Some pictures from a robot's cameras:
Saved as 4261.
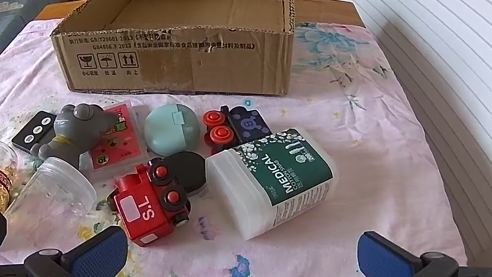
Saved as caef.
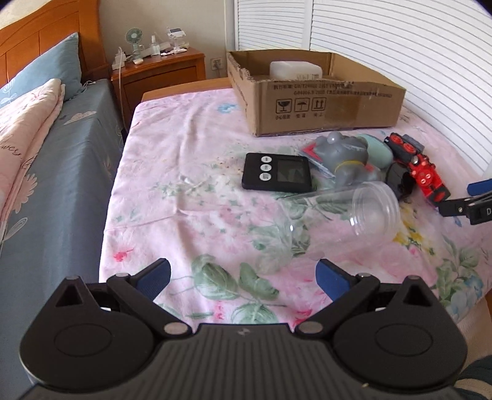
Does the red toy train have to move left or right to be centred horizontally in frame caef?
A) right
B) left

B)

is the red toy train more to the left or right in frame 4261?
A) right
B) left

B)

